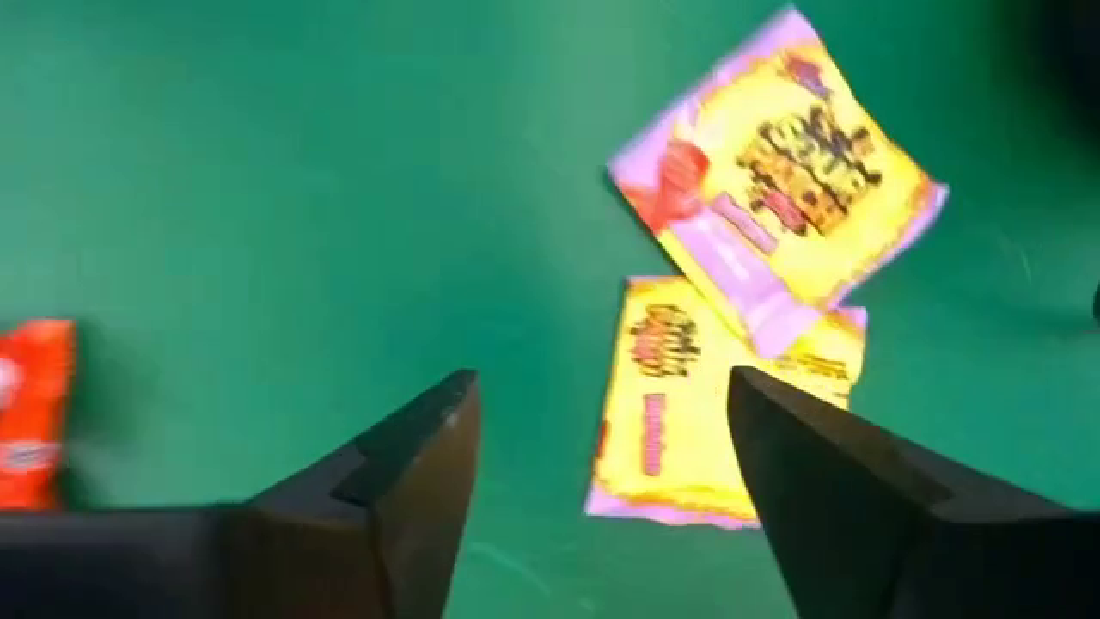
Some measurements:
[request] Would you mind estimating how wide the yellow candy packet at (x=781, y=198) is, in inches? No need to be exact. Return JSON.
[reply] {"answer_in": 3}
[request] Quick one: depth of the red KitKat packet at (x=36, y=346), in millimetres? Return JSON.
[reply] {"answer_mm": 160}
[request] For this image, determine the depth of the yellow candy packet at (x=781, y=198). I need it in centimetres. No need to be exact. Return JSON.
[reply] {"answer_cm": 17}
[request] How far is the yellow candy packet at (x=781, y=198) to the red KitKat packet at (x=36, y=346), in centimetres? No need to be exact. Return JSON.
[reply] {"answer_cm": 23}
